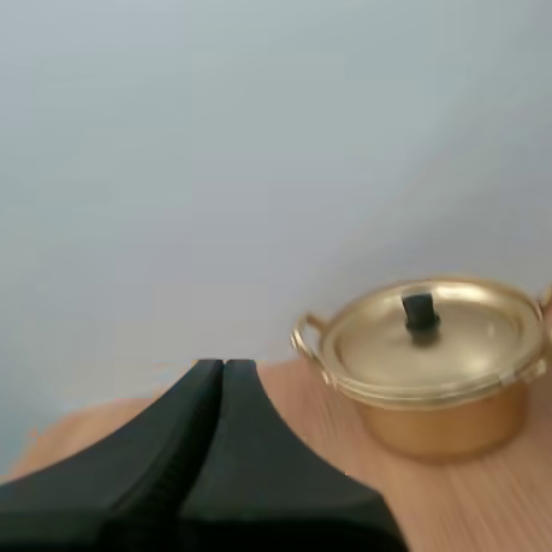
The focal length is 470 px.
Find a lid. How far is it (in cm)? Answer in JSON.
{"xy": [427, 340], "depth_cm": 34.7}
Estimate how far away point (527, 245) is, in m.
0.48
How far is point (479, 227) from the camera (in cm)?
48.0
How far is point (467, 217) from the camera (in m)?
0.48
